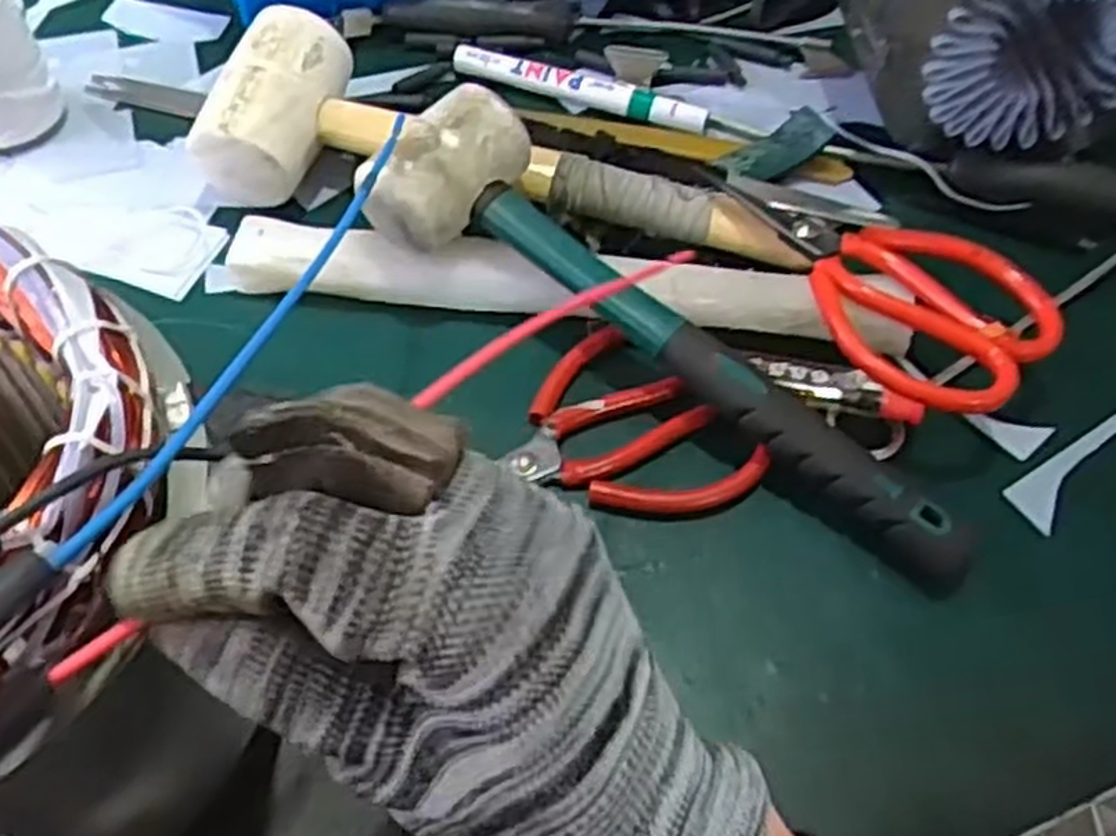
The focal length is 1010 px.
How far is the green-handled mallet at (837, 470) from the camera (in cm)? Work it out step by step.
Edges: (387, 167), (973, 548)
True size ~ 28.8 cm
Size in the image = sqrt((973 - 387)**2 + (548 - 167)**2) = 699 px
Distance from the camera = focal length * true size / size in the image = 1010 * 28.8 / 699 = 41.6 cm
